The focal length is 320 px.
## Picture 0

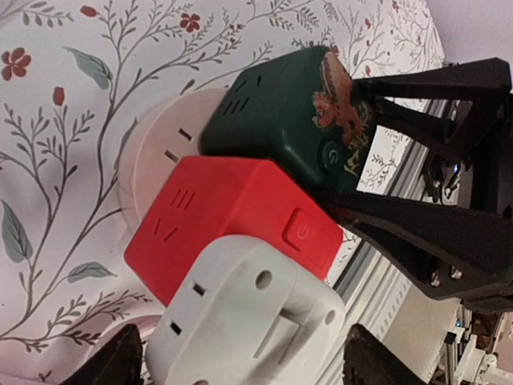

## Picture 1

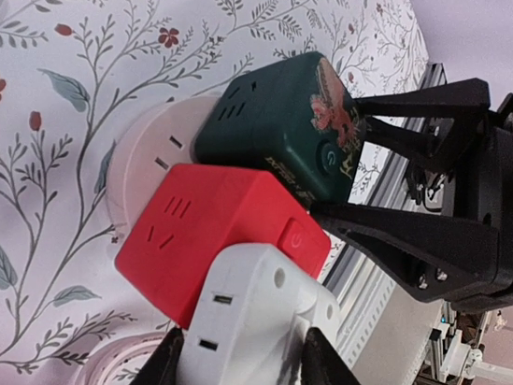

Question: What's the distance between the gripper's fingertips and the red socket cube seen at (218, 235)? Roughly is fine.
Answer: The gap is 4 cm.

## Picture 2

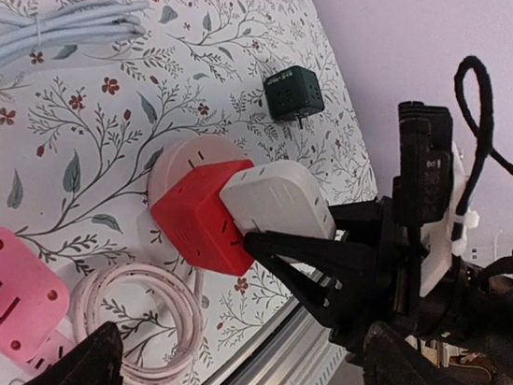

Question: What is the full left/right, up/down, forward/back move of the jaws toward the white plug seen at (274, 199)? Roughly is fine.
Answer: 2 cm to the right, 1 cm up and 9 cm forward.

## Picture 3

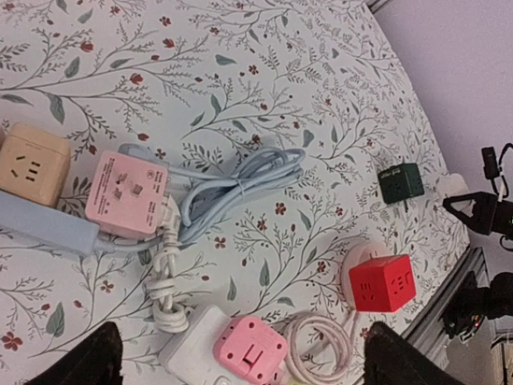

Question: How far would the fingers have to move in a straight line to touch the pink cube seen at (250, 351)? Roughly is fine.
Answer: The fingertips are 21 cm from the pink cube seen at (250, 351).

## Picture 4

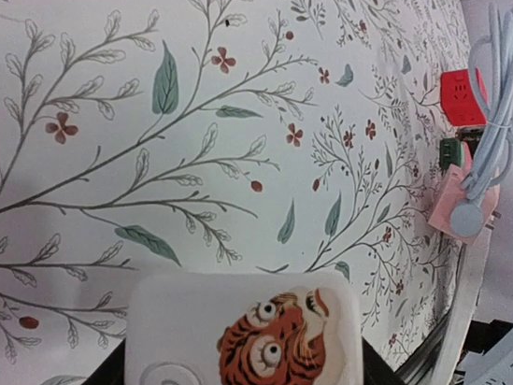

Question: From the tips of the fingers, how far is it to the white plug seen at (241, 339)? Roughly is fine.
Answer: Around 3 cm, I'd say.

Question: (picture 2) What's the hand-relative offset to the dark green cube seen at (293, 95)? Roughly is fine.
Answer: The fingertips need to go 6 cm to the right, 2 cm up and 33 cm forward.

